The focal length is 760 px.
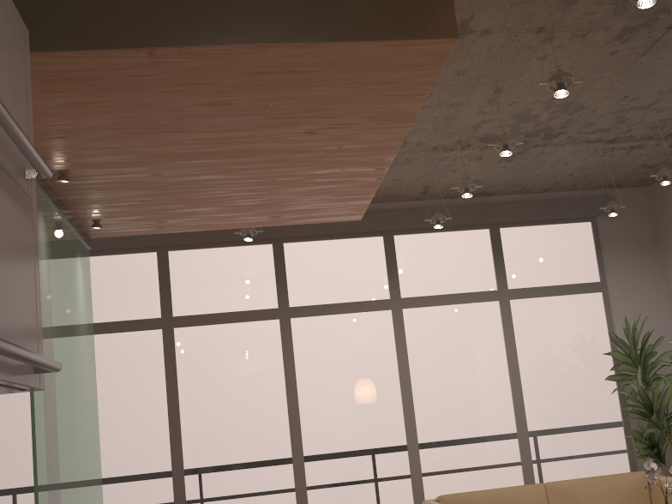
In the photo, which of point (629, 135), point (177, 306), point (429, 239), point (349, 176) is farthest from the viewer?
point (429, 239)

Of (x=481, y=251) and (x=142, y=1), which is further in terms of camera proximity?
(x=481, y=251)

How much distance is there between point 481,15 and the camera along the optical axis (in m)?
3.97

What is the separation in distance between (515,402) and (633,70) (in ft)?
10.4

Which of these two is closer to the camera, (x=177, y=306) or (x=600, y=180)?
(x=177, y=306)

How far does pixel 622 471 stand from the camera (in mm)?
6734

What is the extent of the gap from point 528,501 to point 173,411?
3.00 meters

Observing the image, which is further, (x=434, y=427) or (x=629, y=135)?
(x=434, y=427)

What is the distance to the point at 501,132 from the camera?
562cm

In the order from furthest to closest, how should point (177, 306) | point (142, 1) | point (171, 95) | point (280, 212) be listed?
point (177, 306), point (280, 212), point (171, 95), point (142, 1)

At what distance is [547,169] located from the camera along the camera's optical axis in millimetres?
6586

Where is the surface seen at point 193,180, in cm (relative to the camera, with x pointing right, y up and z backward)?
(-67, 34, -362)

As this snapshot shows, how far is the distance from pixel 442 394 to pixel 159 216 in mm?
3531

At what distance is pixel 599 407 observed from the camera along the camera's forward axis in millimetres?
6850

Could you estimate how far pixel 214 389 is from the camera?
6.48 meters

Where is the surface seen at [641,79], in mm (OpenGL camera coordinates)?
(1968, 1107, -4951)

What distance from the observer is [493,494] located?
5.35 metres

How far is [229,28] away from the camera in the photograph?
2.46 m

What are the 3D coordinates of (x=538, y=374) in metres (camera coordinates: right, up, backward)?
(1.86, -1.12, -6.86)

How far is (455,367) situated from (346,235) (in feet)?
5.10

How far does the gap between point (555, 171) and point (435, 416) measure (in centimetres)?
240

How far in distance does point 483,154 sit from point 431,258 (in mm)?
1285

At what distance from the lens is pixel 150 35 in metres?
2.42
